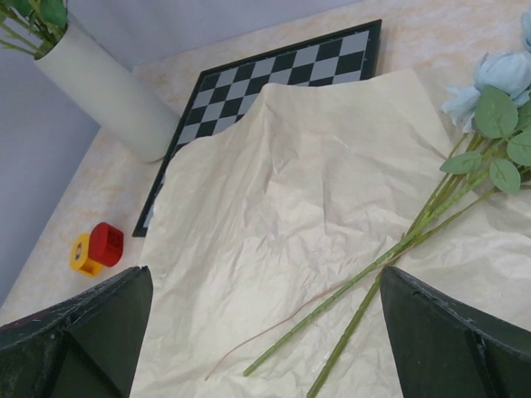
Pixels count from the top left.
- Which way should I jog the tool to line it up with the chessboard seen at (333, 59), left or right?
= right
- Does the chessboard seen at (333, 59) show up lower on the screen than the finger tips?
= no
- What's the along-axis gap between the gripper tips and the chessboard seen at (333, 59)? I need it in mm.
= 418
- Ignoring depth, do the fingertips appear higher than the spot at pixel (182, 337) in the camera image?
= yes
